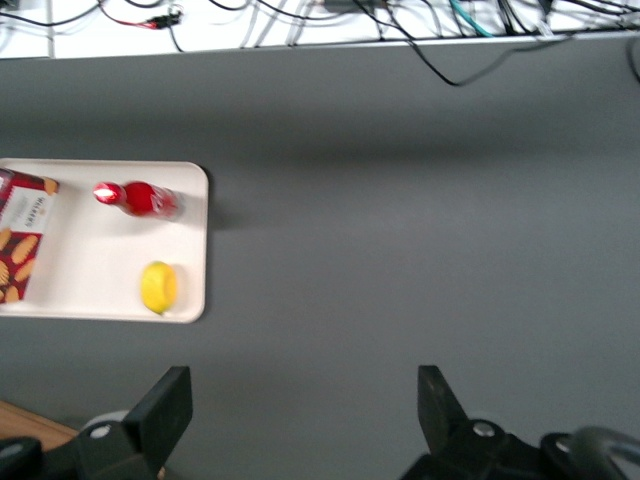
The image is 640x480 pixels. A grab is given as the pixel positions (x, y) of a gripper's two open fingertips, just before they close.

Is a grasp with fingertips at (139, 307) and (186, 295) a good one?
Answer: Yes

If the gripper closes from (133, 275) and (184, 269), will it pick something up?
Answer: Yes

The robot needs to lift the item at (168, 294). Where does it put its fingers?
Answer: [[139, 298], [182, 276]]

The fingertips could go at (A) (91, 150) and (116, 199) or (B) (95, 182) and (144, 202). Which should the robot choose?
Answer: B

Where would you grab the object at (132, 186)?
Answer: [[105, 178], [125, 218]]

